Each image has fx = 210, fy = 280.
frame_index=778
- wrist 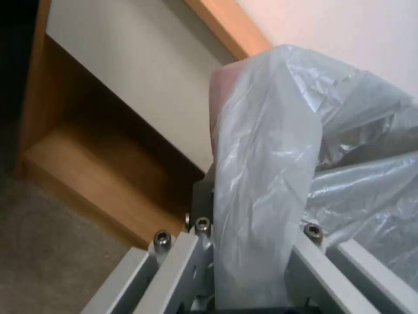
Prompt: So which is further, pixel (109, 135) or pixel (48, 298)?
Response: I'd go with pixel (109, 135).

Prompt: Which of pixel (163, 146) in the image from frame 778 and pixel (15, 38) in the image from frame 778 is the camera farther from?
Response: Looks like pixel (163, 146) in the image from frame 778.

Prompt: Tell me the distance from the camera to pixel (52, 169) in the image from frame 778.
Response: About 43.7 centimetres.

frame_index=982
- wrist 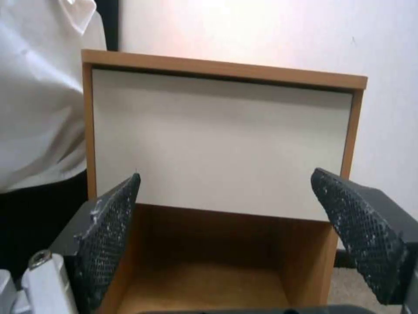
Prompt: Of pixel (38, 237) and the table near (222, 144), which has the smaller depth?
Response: The table near (222, 144) is nearer the lens.

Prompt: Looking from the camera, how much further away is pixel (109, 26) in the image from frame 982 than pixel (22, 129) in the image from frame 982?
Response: By about 28.0 centimetres.

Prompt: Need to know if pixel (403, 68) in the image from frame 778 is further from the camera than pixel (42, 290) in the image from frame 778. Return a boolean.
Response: True

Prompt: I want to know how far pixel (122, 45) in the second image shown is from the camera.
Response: 59.8 centimetres or so.

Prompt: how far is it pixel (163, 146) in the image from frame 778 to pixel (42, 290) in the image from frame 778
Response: approx 40.6 centimetres

